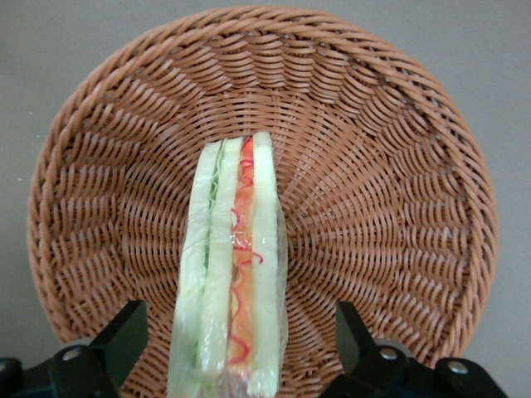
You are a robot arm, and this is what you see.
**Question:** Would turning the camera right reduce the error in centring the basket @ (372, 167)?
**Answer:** Yes

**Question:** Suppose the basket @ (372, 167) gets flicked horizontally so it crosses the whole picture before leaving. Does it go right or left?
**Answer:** Left

